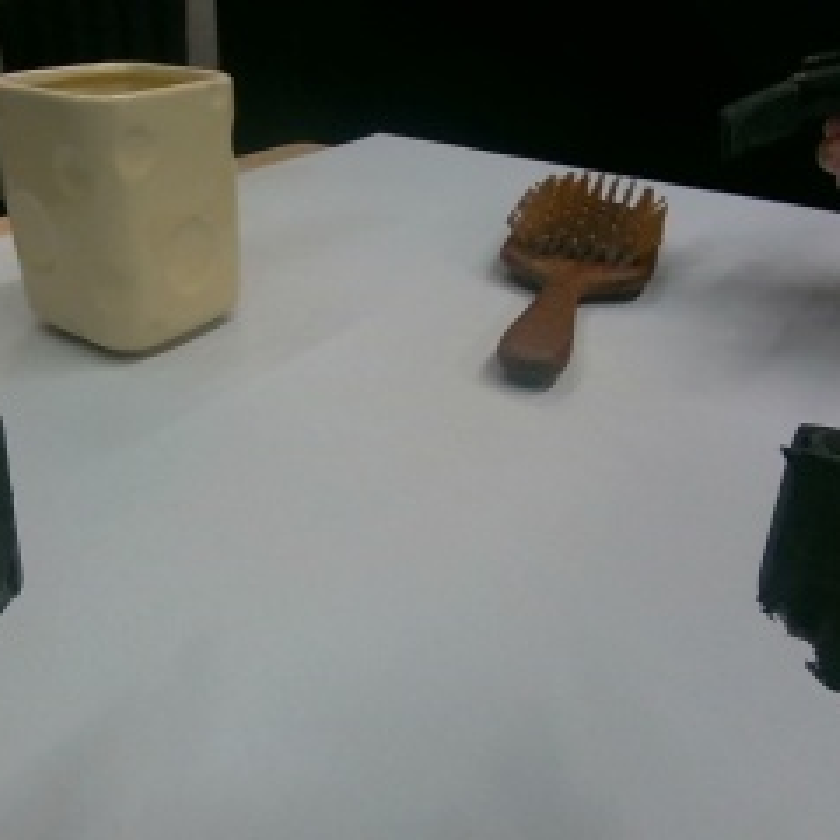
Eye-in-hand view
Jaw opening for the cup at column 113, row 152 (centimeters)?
The cup at column 113, row 152: about 10 cm.
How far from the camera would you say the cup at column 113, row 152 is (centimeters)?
29 cm, roughly.
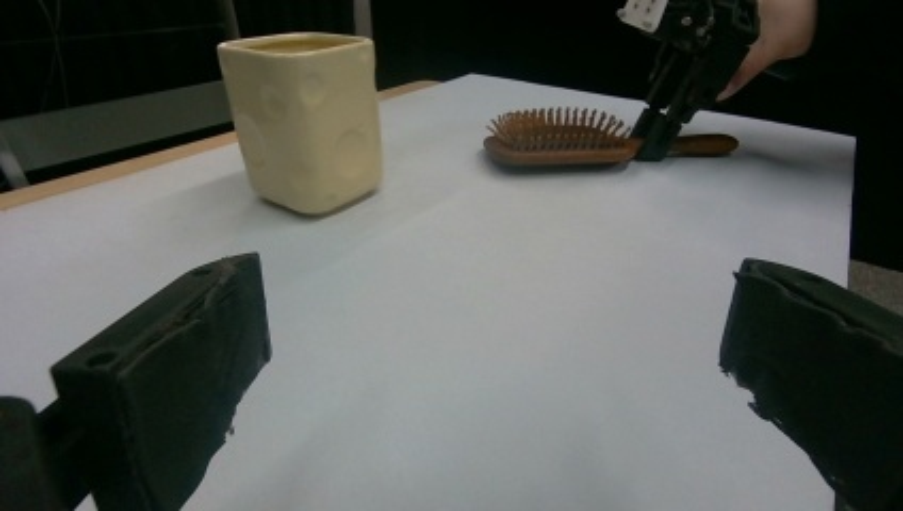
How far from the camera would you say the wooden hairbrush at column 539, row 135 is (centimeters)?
42 cm, roughly.
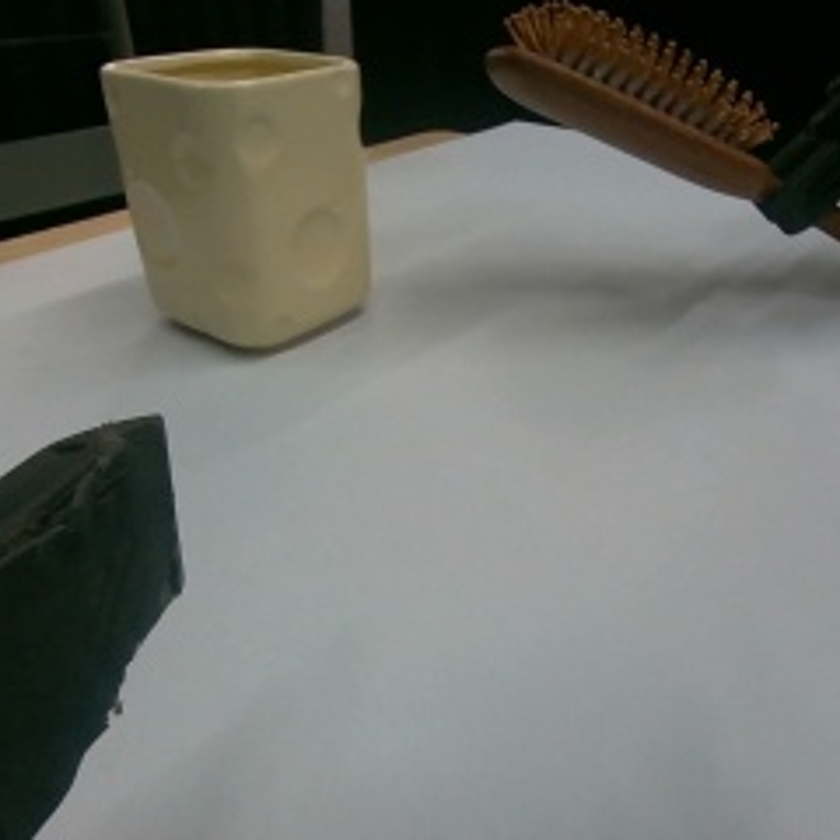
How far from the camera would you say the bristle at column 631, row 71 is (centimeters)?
34 cm, roughly.
